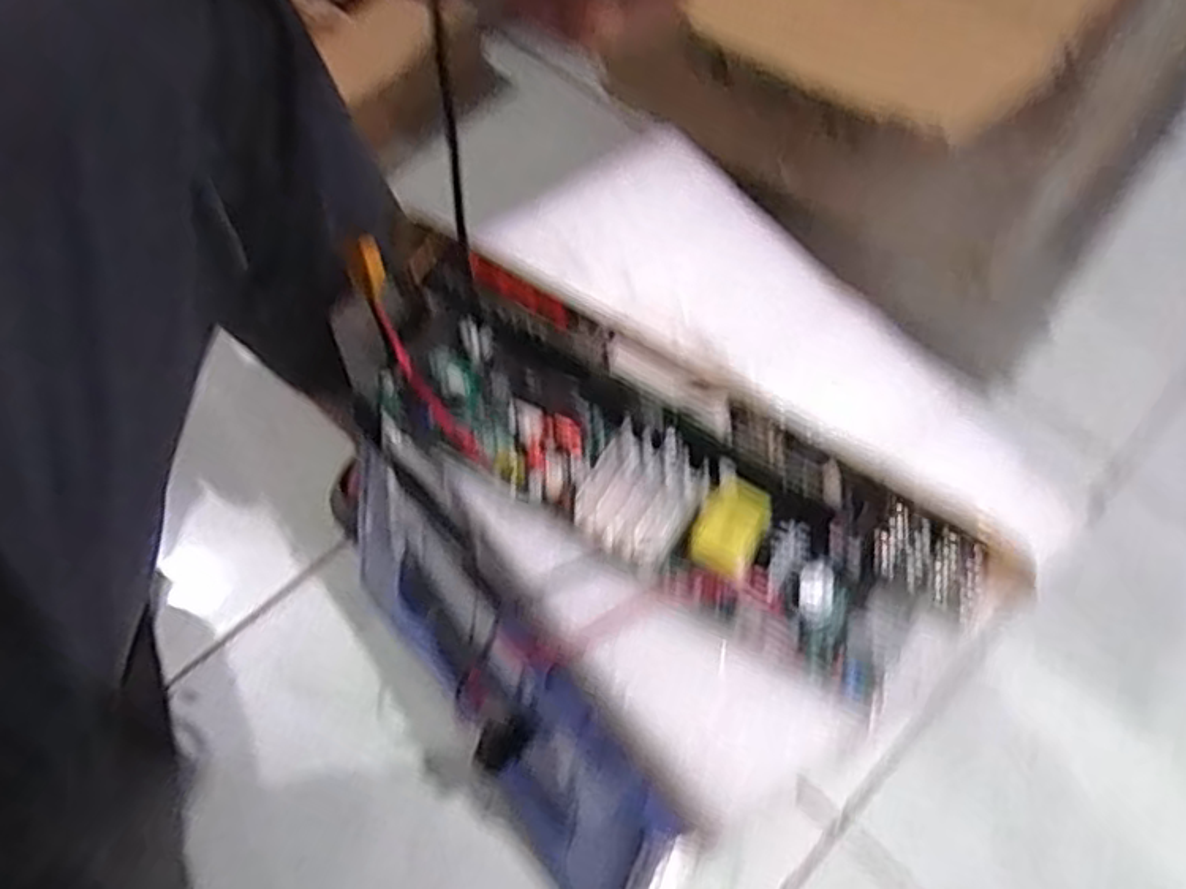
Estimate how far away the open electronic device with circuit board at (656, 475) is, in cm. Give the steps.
Opposite edges: (353, 265), (971, 624)
Real size ≈ 28.5 cm
Size in pixels = √((971 − 353)² + (624 − 265)²) = 715 px
Focal length ≈ 920 px
Distance from the camera = focal length × real size ÷ size in pixels = 920 × 28.5 ÷ 715 = 36.7 cm
